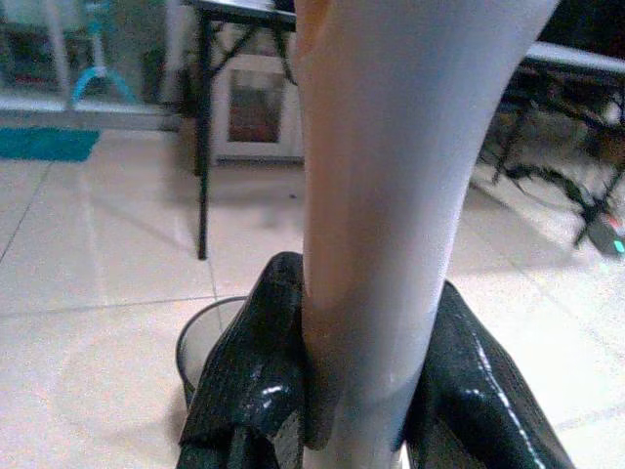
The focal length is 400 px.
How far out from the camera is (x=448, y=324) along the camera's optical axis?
0.210 ft

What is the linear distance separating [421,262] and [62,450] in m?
0.86

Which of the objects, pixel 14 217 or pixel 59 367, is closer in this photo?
pixel 59 367

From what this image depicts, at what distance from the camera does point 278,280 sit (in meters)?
0.07

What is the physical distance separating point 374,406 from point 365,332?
0.58 inches

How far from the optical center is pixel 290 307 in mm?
64

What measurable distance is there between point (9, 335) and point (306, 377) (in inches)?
40.65

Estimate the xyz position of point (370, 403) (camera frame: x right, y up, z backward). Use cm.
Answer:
(0.8, -2.5, -6.0)

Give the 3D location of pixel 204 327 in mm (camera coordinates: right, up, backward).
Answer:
(-195, -158, -695)

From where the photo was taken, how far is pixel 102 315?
0.92m

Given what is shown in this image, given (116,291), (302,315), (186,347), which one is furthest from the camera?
(116,291)

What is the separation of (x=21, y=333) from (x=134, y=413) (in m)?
0.33

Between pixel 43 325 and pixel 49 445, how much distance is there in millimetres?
279

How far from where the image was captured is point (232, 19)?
83.7 centimetres

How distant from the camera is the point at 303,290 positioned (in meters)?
0.06

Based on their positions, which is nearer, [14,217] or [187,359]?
[187,359]

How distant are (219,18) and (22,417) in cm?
85.8

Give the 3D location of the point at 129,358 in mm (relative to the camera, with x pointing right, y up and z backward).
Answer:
(-396, -255, -840)

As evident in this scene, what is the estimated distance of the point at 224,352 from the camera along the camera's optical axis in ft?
0.20

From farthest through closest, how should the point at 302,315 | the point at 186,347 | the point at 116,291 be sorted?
1. the point at 116,291
2. the point at 186,347
3. the point at 302,315

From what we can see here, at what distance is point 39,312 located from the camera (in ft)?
2.94

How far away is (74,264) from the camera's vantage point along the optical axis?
40.62 inches
